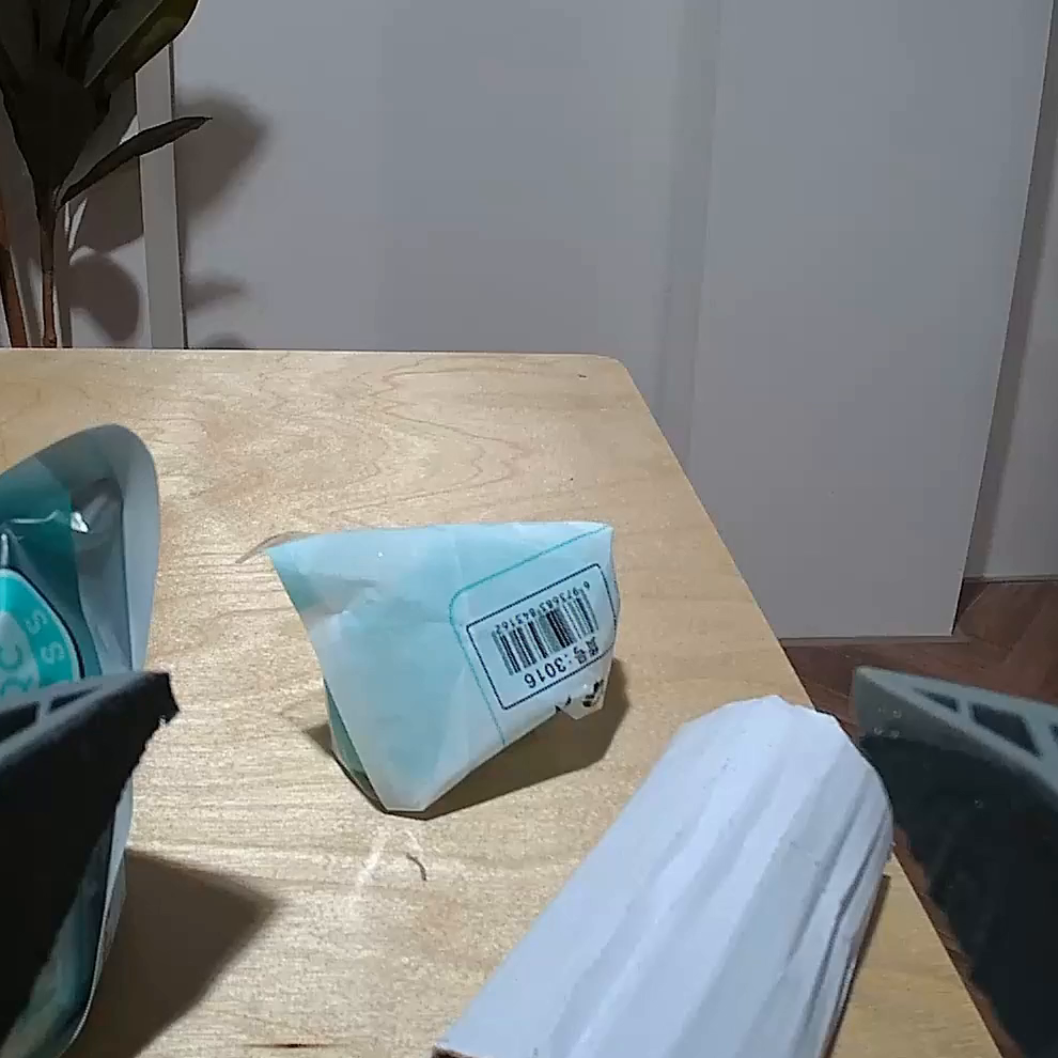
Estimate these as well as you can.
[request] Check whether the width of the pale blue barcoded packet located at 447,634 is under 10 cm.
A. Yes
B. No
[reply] A.
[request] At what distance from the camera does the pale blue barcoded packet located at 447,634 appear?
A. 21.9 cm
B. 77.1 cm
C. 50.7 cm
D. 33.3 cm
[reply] A.
